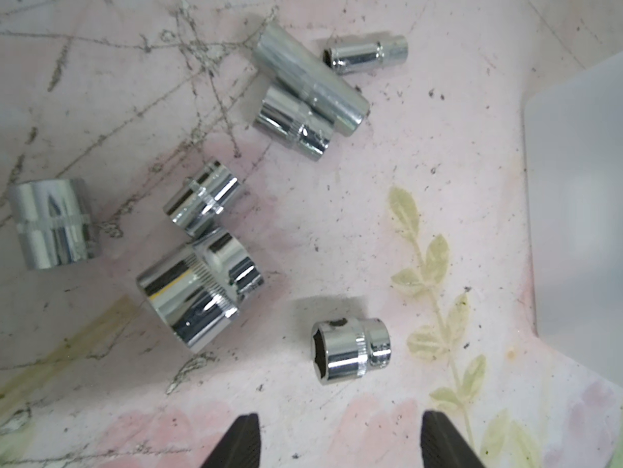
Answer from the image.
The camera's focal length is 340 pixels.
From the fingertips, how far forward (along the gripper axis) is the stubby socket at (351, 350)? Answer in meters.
0.041 meters

